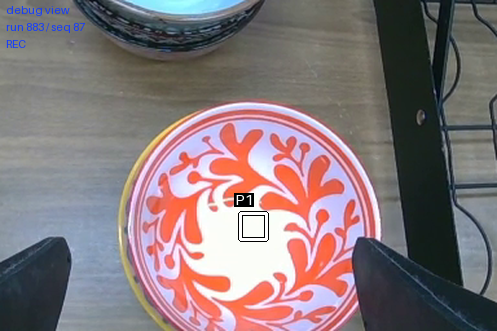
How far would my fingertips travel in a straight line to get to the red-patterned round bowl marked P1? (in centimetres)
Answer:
12.2
